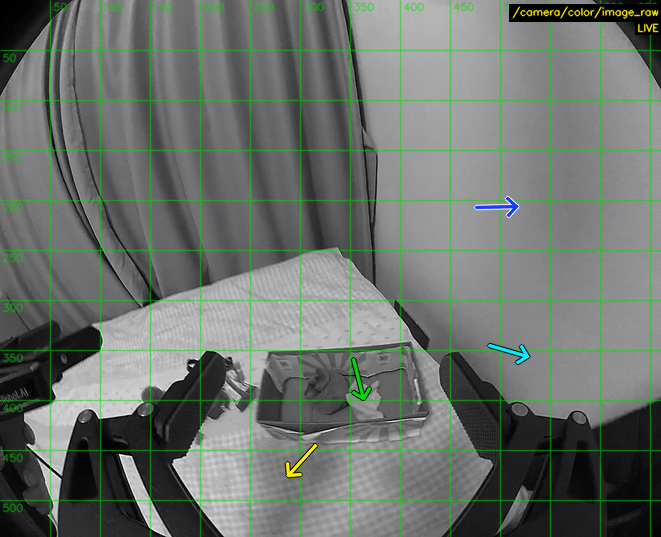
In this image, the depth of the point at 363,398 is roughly 47.4 centimetres.
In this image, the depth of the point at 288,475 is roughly 36.8 centimetres.
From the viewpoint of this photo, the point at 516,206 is 35.4 centimetres away.
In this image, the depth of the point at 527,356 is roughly 39.6 centimetres.
